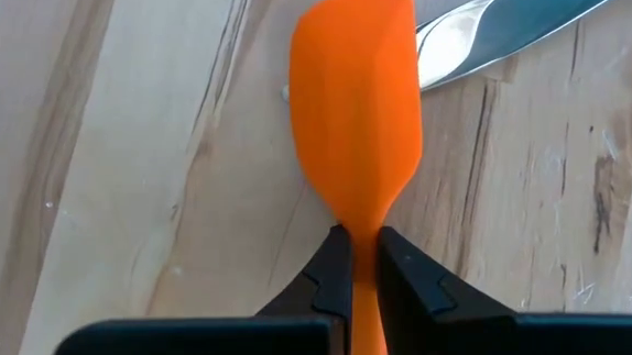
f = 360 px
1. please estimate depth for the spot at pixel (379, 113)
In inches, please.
3.6 in
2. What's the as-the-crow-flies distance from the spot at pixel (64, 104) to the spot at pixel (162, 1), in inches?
1.6 in
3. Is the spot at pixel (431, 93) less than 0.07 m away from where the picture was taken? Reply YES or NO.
NO
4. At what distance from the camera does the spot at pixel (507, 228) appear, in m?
0.097 m
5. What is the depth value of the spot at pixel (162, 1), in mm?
104 mm
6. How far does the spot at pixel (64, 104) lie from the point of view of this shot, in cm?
10.5 cm
